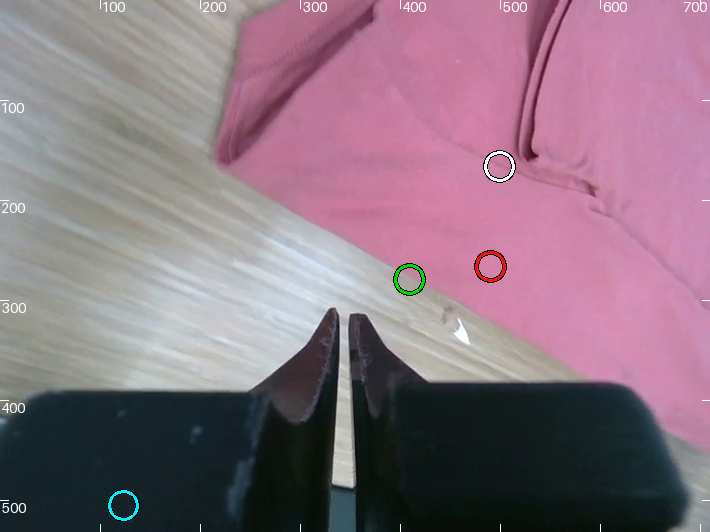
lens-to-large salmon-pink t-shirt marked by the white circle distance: 282 mm.
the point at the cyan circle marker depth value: 29 mm.
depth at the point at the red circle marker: 305 mm.
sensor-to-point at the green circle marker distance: 281 mm.
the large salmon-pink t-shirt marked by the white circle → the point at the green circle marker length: 94 mm.
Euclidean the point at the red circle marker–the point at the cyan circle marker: 298 mm.
